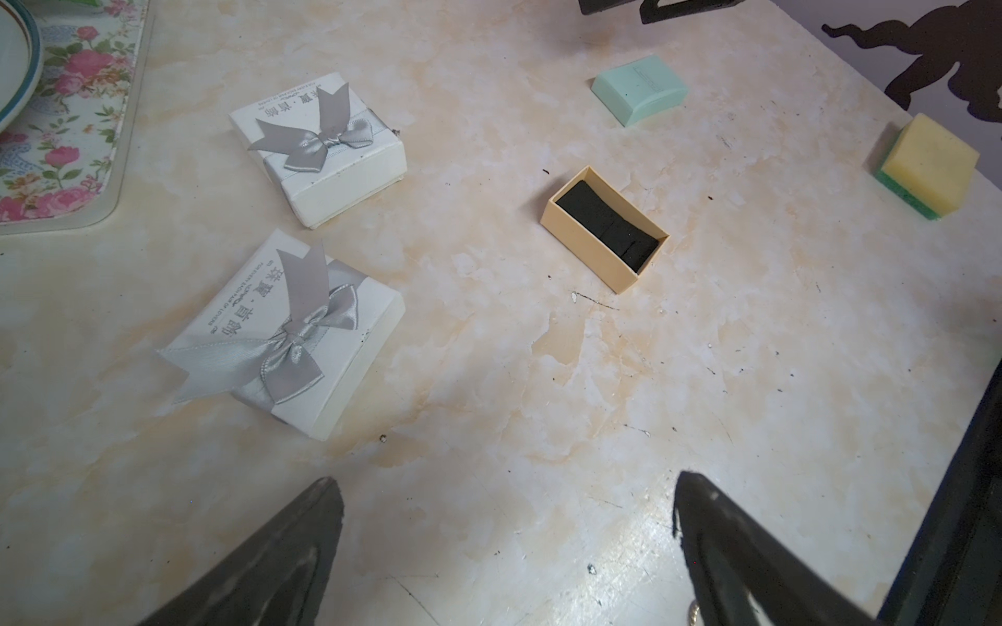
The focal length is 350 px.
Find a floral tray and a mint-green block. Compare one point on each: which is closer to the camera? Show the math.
Floral tray: at (102, 53), depth ~ 24.5 cm
Mint-green block: at (638, 87), depth ~ 32.1 cm
Compare the depths: 24.5 < 32.1
Closer to the camera: floral tray
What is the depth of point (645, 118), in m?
0.333
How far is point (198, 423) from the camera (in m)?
0.174
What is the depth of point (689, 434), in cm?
21.9
